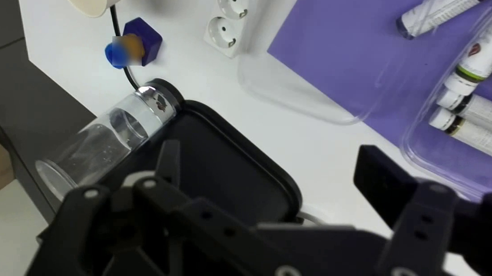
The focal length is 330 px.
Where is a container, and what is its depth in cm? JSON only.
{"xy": [356, 77], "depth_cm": 36.8}
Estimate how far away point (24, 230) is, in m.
1.71
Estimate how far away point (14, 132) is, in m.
1.31
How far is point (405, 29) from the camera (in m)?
0.29
